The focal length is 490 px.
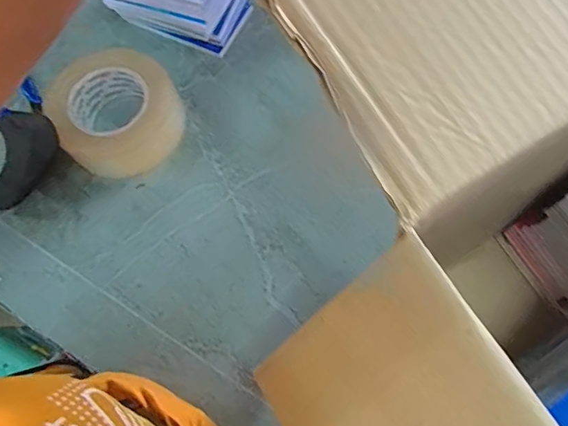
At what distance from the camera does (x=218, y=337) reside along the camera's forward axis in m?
0.487

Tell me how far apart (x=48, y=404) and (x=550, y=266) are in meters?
0.396

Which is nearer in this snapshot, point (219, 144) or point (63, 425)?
point (63, 425)

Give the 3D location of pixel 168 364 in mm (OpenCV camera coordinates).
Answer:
(-110, 147, 488)

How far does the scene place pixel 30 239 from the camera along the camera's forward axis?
21.66 inches

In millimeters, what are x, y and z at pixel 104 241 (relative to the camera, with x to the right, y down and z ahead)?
(-187, 30, 542)

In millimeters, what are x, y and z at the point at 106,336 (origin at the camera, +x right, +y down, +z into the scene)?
(-174, 123, 508)

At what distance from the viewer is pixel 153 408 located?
41.7 cm

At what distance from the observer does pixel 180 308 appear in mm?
507

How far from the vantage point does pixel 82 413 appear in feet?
0.825

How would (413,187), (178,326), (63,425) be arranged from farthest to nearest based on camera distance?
(178,326), (63,425), (413,187)

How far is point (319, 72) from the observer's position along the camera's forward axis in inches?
8.96

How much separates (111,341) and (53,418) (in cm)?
27.5

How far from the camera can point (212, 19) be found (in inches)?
22.35

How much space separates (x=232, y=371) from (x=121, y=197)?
225 mm

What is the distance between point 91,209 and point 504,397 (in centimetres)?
47.9

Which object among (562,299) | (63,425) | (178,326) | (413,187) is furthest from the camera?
(178,326)

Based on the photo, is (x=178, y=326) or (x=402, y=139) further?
(x=178, y=326)

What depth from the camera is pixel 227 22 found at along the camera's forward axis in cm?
59.7

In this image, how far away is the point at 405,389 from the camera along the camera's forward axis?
21.3cm

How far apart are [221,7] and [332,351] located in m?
0.475

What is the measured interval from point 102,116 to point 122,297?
216mm

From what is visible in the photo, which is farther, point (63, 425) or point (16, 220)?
point (16, 220)
